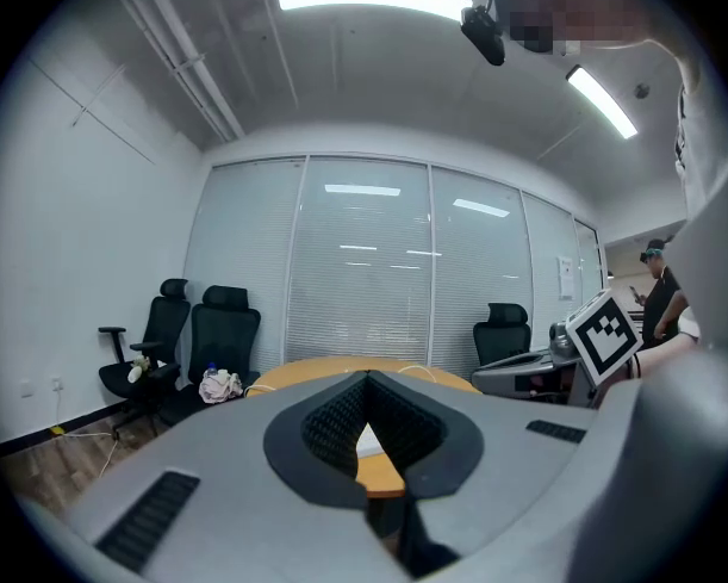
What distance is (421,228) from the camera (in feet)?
4.322

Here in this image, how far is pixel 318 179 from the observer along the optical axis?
1.318 meters

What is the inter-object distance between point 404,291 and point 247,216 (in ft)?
4.679

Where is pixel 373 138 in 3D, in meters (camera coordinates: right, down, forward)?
(0.087, -1.422, 1.357)

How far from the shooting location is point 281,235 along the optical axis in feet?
4.223

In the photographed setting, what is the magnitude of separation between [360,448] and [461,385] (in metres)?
0.642

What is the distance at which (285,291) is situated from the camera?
1.253 m

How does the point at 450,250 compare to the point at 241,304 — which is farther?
the point at 450,250

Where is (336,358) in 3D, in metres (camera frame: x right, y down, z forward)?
(-0.183, 0.447, 1.157)

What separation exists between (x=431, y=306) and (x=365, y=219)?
82.8 centimetres

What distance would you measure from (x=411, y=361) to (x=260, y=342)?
114.8 cm

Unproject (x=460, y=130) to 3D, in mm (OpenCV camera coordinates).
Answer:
(1056, -1751, 1396)

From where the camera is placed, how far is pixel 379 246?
1.300 m

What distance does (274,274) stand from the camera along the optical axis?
4.168 feet

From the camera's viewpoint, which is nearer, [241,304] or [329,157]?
[241,304]

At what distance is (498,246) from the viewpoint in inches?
52.68

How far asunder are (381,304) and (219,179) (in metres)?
1.946

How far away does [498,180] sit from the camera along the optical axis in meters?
1.366

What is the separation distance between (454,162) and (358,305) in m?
1.616

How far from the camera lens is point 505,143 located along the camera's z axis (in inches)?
55.71
